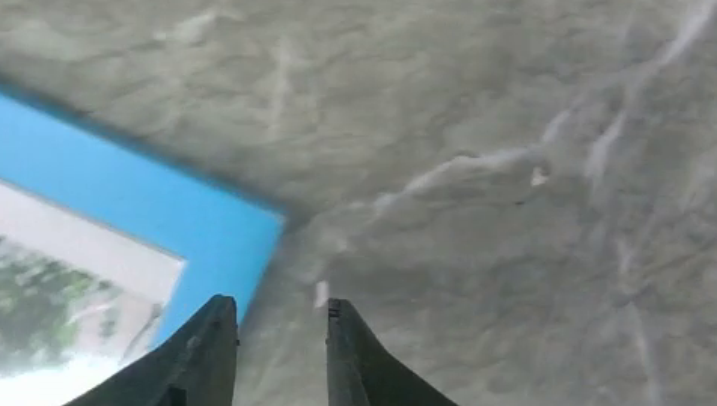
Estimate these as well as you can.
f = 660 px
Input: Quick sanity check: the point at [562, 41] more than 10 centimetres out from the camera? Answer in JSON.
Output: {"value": true}
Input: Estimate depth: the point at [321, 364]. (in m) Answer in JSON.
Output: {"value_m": 0.195}
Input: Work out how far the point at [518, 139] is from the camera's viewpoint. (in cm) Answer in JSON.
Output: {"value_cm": 19.3}
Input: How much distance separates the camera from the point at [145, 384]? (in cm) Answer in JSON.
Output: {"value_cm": 8.9}
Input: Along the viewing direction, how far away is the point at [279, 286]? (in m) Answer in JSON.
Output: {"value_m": 0.190}
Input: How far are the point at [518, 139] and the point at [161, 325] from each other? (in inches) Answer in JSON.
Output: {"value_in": 4.5}
